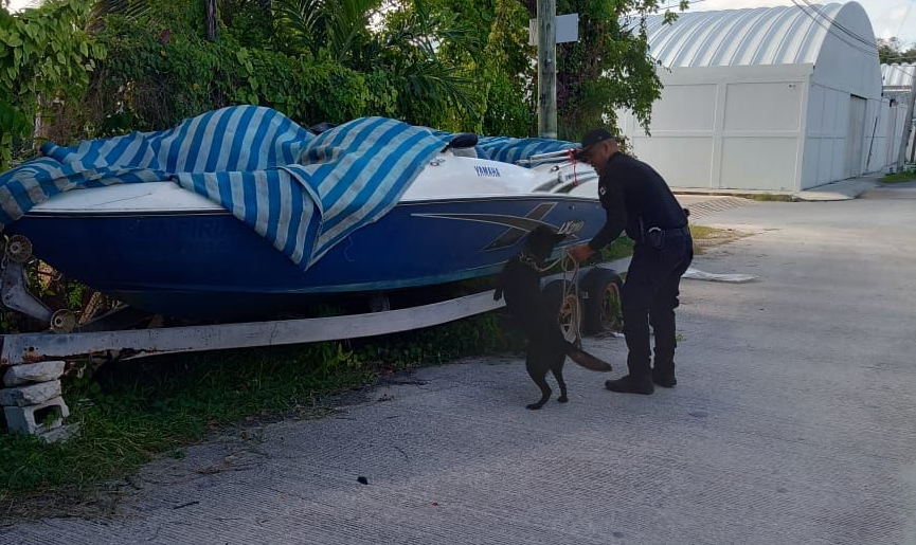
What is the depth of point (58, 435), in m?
4.318
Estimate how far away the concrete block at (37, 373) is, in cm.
424.6
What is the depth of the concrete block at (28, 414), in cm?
424.2
